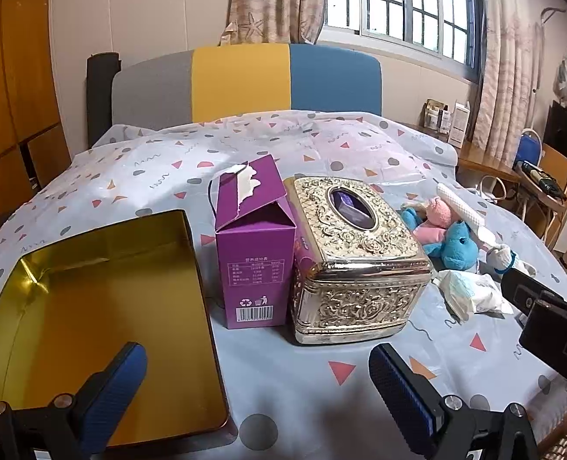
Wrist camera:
[request] How far does the camera sit from the surface at [366, 205]? Answer in mm.
[reply] 264 mm
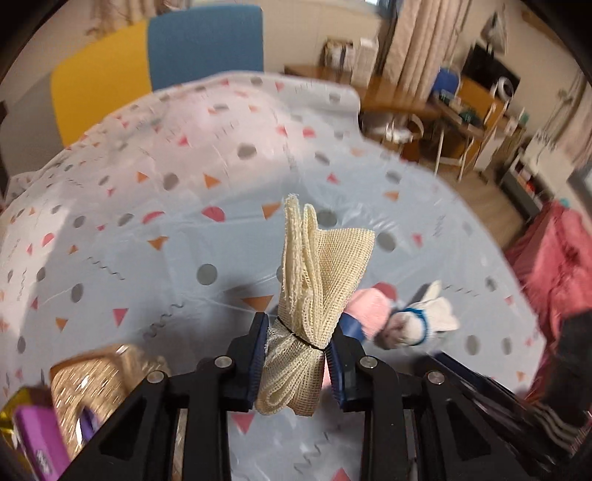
[request] How far does the camera sit from the surface at [266, 196]? Answer in mm.
[reply] 322 mm
